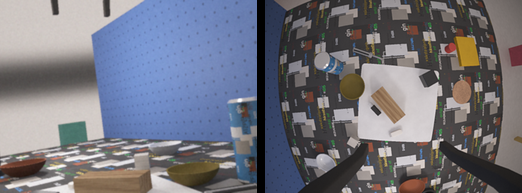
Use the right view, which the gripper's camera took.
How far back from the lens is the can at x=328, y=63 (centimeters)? 30.2cm
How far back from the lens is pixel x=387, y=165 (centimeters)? 46.7cm
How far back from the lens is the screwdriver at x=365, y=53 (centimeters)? 41.3cm
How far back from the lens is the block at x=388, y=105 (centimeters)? 41.9cm
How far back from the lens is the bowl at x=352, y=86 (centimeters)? 43.4cm
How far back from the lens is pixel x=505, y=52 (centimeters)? 136.1cm
